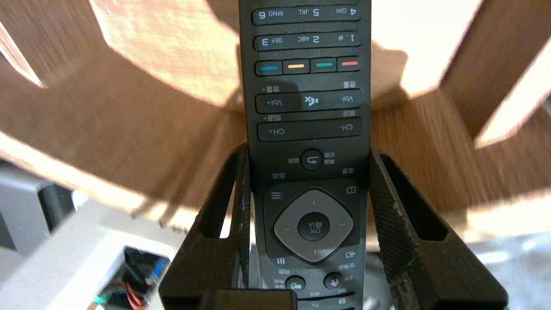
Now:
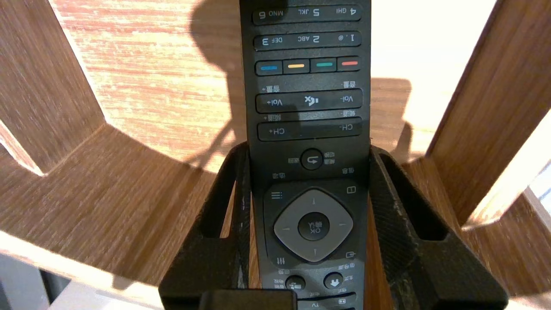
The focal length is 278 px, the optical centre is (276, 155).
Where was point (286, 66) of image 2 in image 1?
moved
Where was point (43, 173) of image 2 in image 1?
[43, 85]
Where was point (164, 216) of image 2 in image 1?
[168, 140]
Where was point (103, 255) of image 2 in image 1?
[106, 168]
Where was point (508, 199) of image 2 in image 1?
[529, 108]
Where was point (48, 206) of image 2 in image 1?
[49, 116]
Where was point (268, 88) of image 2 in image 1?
moved
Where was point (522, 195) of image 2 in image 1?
[541, 109]
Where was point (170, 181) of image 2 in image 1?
[174, 108]
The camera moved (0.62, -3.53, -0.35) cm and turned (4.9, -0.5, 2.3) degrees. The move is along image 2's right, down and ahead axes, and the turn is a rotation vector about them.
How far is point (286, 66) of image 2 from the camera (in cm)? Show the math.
Same point in image 1: it moved, so can't triangulate
Estimated depth ≈ 9.8 cm
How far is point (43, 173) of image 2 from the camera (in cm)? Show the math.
Same point in image 1: (43, 85)
Lens distortion: small
With the camera's turn undone = (43, 85) rotated by (-4.9, 0.5, -2.3) degrees = (49, 119)
Disparity in y = 119 − 173 = -54 px
Pixels from centre = 119 − 155 = -36 px
Depth = (focal length × move down − pixels from centre × move ahead) ÷ disparity = (278 × (-3.53) − (-36) × (-0.35)) ÷ (-54) = (-981.34 − 12.6) ÷ (-54) = -993.94 ÷ (-54) = 18.4 cm
